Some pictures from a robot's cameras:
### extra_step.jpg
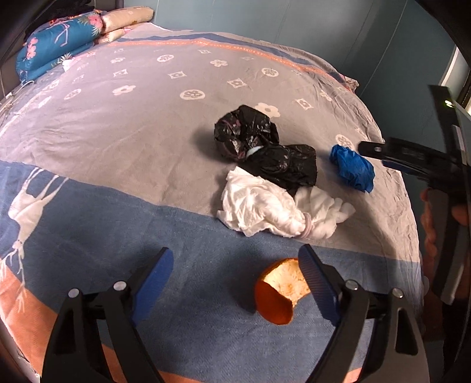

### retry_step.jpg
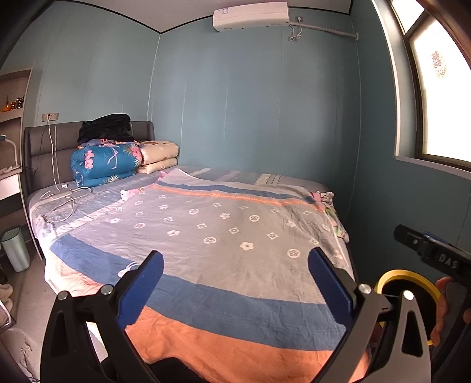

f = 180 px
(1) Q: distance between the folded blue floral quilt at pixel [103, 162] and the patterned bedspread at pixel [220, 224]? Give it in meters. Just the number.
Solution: 1.133
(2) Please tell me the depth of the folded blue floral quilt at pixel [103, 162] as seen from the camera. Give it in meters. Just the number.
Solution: 1.130
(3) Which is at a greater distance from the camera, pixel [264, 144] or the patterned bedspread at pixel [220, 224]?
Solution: pixel [264, 144]
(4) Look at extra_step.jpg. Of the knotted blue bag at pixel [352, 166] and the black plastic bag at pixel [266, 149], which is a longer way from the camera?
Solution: knotted blue bag
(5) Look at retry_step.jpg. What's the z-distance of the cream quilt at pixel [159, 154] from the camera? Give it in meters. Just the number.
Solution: 1.789
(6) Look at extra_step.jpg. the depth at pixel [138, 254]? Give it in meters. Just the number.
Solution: 0.119
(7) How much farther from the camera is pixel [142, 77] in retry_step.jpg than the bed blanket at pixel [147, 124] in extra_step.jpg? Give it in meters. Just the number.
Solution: 1.720
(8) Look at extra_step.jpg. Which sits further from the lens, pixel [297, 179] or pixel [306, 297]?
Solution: pixel [297, 179]
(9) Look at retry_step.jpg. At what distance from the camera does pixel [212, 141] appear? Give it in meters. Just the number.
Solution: 2.017
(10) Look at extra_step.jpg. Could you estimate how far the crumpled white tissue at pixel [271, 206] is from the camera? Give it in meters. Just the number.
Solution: 0.140
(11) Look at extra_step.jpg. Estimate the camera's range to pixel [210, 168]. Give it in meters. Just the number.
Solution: 0.183
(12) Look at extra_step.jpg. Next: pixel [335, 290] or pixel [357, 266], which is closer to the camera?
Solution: pixel [335, 290]
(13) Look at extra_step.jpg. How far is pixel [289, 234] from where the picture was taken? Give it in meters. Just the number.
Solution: 0.142
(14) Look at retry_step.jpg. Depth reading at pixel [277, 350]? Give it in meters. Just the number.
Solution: 0.237
